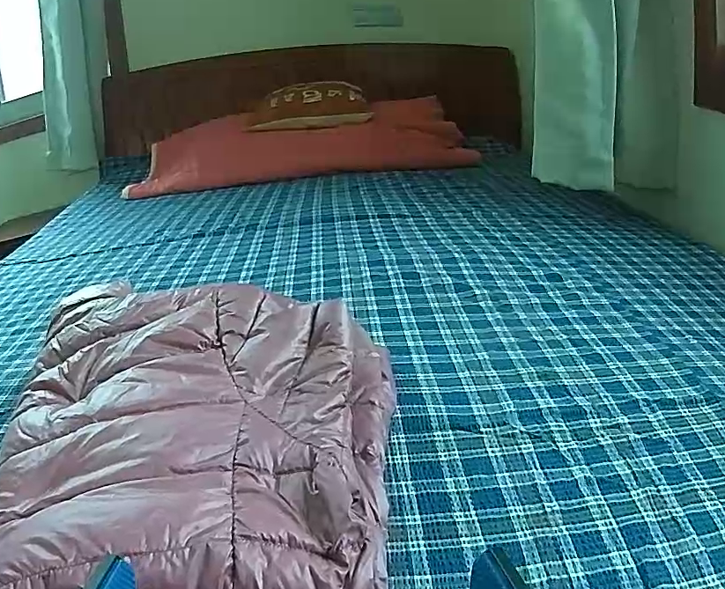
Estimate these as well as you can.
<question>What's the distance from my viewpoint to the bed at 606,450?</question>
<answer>0.378m</answer>
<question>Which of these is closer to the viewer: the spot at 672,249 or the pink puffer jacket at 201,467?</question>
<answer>the pink puffer jacket at 201,467</answer>
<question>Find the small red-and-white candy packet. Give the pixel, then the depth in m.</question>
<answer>not found</answer>
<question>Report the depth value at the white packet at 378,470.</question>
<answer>not found</answer>
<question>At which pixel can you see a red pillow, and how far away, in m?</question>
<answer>298,150, 1.429m</answer>
